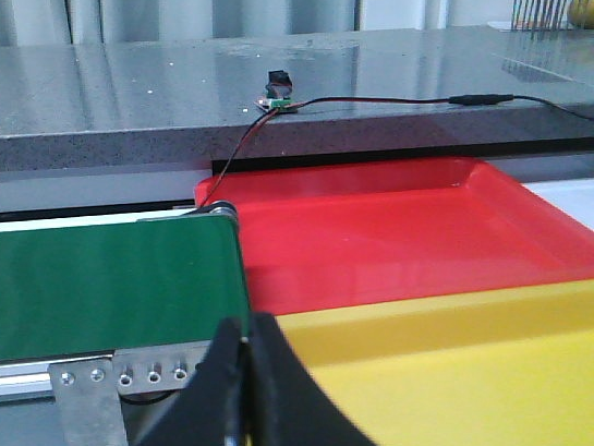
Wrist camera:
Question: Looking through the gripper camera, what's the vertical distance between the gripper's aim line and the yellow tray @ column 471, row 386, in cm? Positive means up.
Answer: -15.5

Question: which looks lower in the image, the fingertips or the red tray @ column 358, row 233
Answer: the fingertips

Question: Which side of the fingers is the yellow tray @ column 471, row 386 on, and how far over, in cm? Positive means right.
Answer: 14.2

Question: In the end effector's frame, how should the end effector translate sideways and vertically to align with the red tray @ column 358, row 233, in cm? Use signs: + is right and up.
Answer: [10.9, -13.6]

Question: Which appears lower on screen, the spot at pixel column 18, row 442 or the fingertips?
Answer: the spot at pixel column 18, row 442

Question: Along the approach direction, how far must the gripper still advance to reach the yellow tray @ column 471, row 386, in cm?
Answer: 18.7

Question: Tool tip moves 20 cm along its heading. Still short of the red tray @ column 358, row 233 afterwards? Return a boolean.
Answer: true

